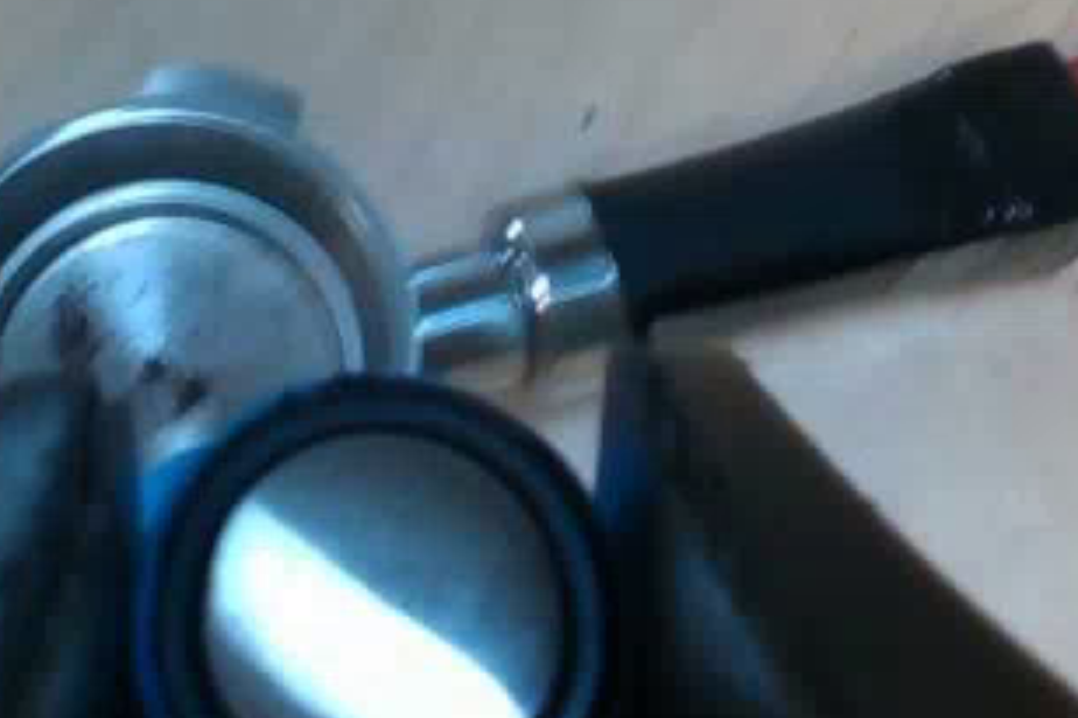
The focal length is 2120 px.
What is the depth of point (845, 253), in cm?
27.6
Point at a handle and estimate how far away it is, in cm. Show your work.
Pixel: (988, 148)
Edge pixels: (837, 113), (874, 262)
Apparent span = √((874 − 837)² + (262 − 113)²) = 154 px
Real span ≈ 2.1 cm
Depth = focal length × real span / apparent span = 2120 × 2.1 / 154 = 28.9 cm
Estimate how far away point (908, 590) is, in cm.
8.9
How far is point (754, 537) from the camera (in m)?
0.093
